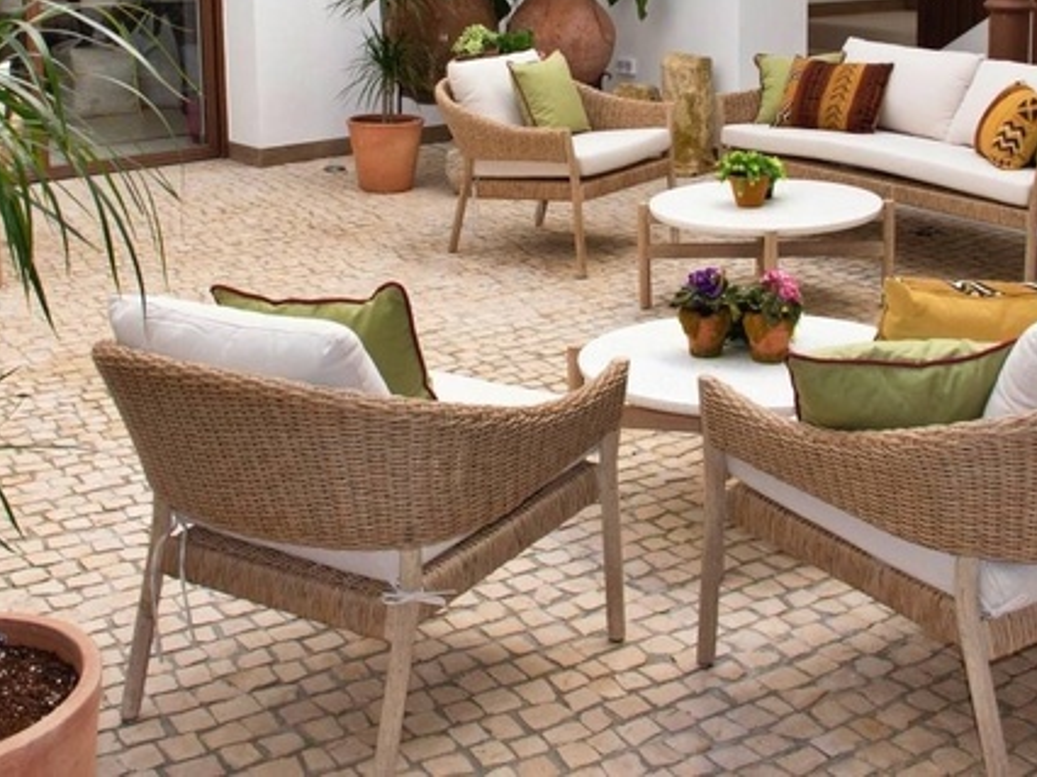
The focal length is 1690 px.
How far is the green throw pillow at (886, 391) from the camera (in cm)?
285.7
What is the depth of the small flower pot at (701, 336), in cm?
409.4
